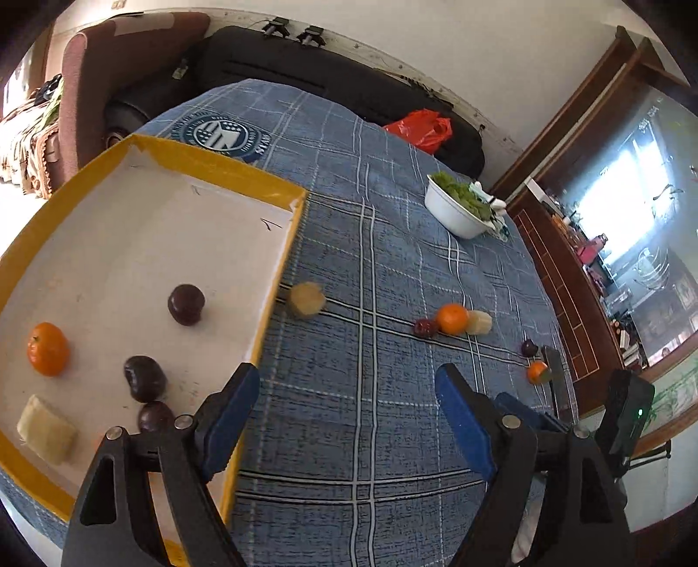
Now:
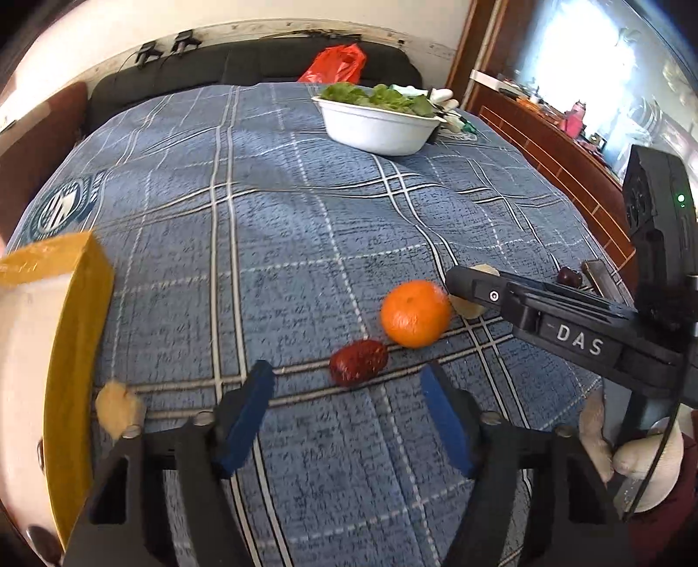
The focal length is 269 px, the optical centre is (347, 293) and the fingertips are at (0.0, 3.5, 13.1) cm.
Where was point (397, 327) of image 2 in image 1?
[445, 321]
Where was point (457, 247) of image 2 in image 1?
[474, 302]
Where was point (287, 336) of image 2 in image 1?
[395, 304]
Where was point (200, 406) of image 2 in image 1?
[350, 318]
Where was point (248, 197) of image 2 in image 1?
[384, 224]
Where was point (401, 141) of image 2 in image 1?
[465, 230]
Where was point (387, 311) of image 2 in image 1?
[441, 312]
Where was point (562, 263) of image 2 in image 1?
[528, 337]
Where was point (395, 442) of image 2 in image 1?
[431, 370]
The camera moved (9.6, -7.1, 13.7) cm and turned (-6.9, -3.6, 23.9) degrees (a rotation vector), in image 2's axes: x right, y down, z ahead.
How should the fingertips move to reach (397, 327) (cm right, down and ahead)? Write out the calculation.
In image 1: (445, 321)
Lens distortion: small
With the camera's turn undone = (445, 321) rotated by (6.9, 3.6, -23.9) degrees = (461, 243)
Shift in y = 243 - 327 = -84 px
Pixels from centre = 243 - 293 = -50 px
Depth = (focal length * move down - pixels from centre * move ahead) / shift = (269 * (-7.1) - (-50) * 13.7) / (-84) = (-1909.9 - (-685)) / (-84) = -1224.9 / (-84) = 14.6 cm
Right of the camera = (x - centre x) * depth / focal length = (397 - 347) * 14.6 / 269 = 2.7 cm
Down from the camera = (y - centre y) * depth / focal length = (327 - 293) * 14.6 / 269 = 1.8 cm
From the fingertips = (right, down, depth) - fingertips = (2.7, 1.8, 14.6) - (0.0, 3.5, 13.1) = (2.7, -1.7, 1.5) cm
Is that point where the fingertips would close? no
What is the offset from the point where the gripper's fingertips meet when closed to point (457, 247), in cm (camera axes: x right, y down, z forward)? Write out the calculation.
In image 1: (474, 302)
Lens distortion: too large to triangulate
Estimated depth ~ 20.1 cm
Right of the camera ~ 8.8 cm
Down from the camera ~ -3.7 cm
From the fingertips = (right, down, depth) - fingertips = (8.8, -3.7, 20.1) - (0.0, 3.5, 13.1) = (8.8, -7.2, 7.0) cm
Is that point where the fingertips would close? no
